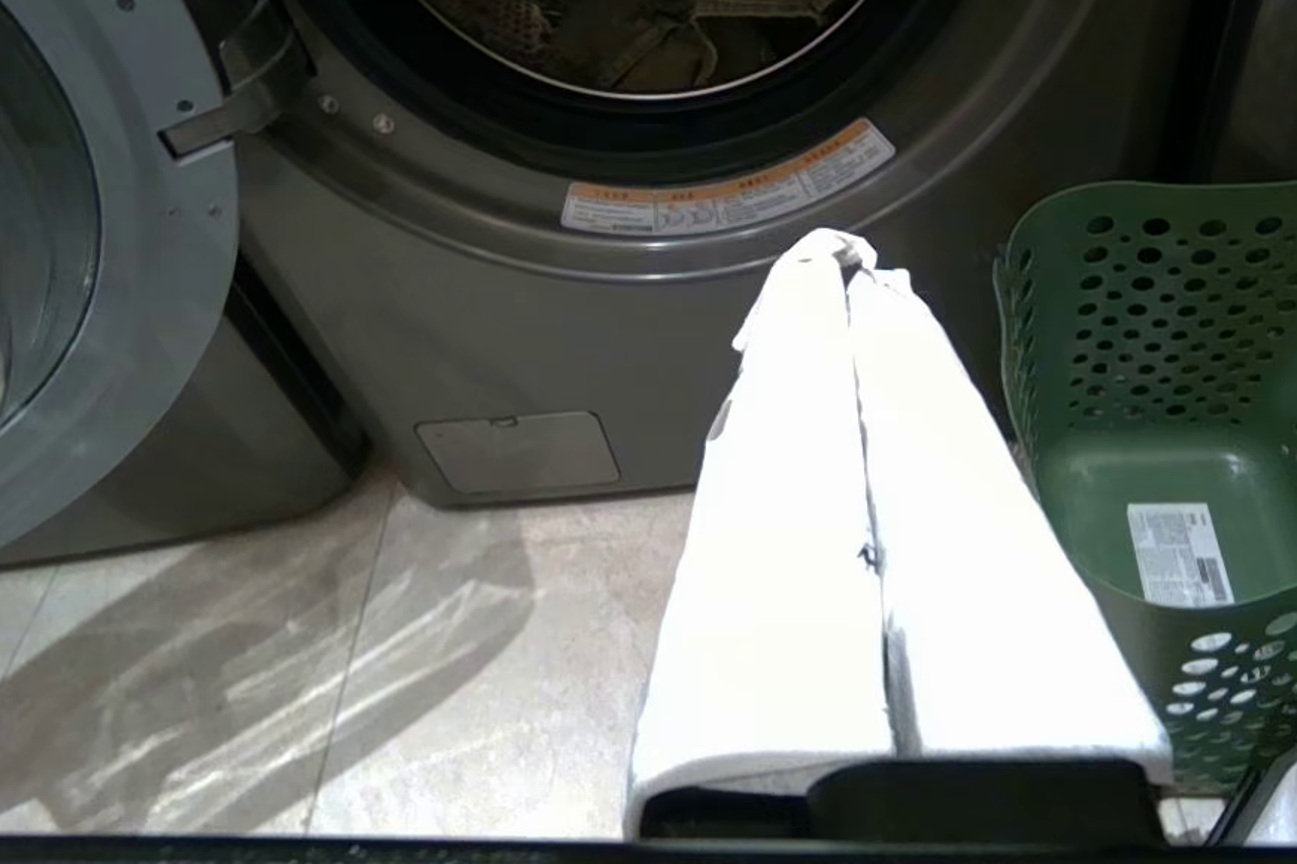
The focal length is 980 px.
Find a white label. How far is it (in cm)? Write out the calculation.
Position in the image: (1175, 537)
Endpoints: (1138, 562), (1218, 545)
Apparent span = sqrt((1218 - 1138)^2 + (562 - 545)^2) = 82 px
Real span ≈ 7.0 cm
Depth = focal length * real span / apparent span = 980 * 7.0 / 82 = 83.7 cm
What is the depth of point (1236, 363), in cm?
79.7
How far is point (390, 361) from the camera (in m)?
0.759
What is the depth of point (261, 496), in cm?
89.7
